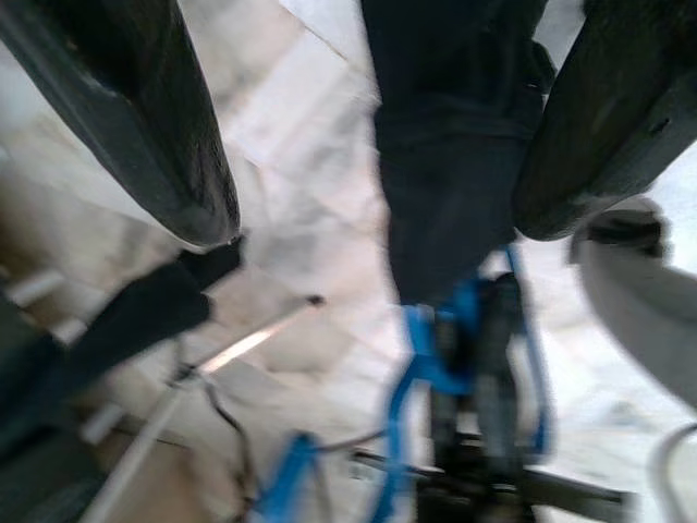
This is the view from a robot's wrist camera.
[request] Which is the more distant of the point at <155, 120> and the point at <345, 183>?
[reply] point at <345, 183>
[request] Work out how far the point at <616, 172> is from the camera's viewpoint. I need it in centimeters.
[reply] 7.0
[request] Camera-to-point at <603, 190> range in centimeters?
[reply] 7.4
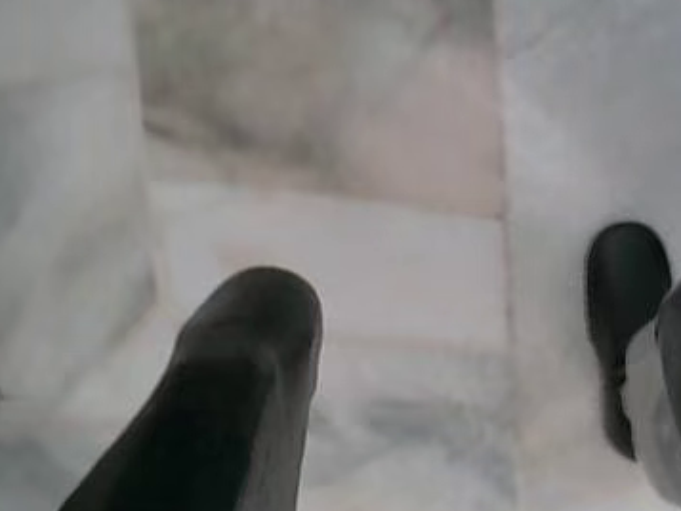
[request] Work out how far the point at <439, 18> is from the camera's viewpoint. I need it in centimeters.
[reply] 60.8
[request] Camera-to-point at <247, 75> range in centimeters?
[reply] 64.7
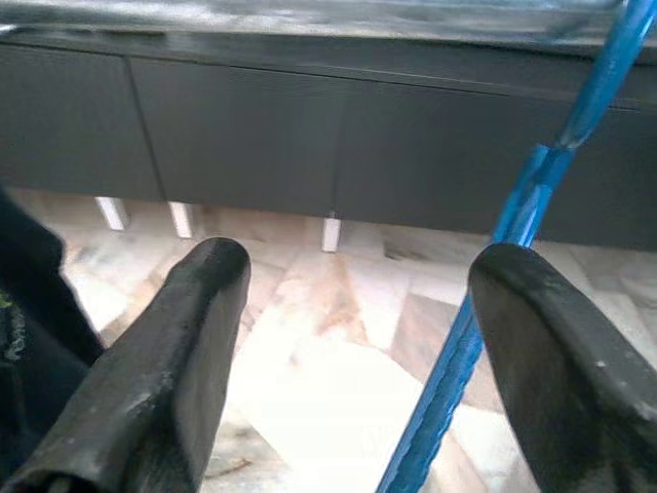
[request] Work out how far the point at <390, 337> is from the camera's viewpoint. I need it in centimeters.
[reply] 95.5
[request] Camera-to-point at <411, 376> range in centimeters?
[reply] 89.5
